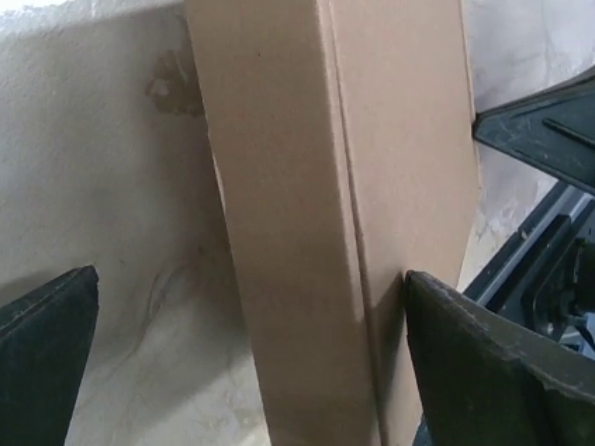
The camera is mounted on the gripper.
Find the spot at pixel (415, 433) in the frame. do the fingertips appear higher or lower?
Higher.
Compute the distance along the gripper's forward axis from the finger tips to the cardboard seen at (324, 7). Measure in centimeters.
About 1.5 centimeters.
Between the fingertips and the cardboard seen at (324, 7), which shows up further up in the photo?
The cardboard seen at (324, 7).
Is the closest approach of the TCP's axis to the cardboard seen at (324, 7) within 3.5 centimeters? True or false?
False.
